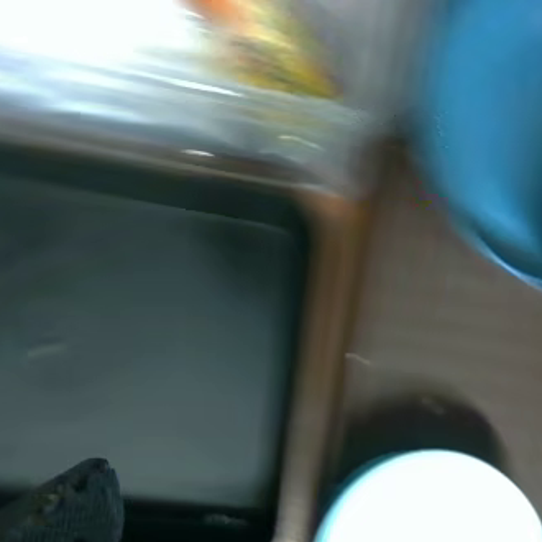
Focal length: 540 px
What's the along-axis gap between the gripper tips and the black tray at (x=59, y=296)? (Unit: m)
0.180
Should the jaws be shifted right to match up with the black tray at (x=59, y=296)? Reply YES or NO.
NO
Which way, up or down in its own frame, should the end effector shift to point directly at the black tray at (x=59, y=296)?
down
